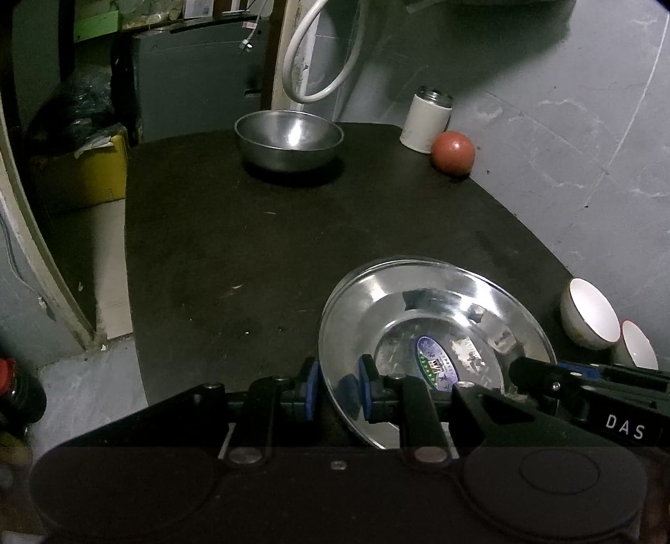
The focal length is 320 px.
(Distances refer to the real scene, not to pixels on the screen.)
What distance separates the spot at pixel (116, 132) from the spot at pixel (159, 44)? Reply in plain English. ~26.5 inches
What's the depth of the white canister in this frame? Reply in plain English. 17.7 inches, roughly.
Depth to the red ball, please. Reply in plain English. Its depth is about 16.4 inches.
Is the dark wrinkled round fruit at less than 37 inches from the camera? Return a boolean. I can't tell, because I don't see any dark wrinkled round fruit.
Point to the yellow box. (97, 165)
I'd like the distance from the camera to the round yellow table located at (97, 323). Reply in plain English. I don't see the round yellow table anywhere in the frame.
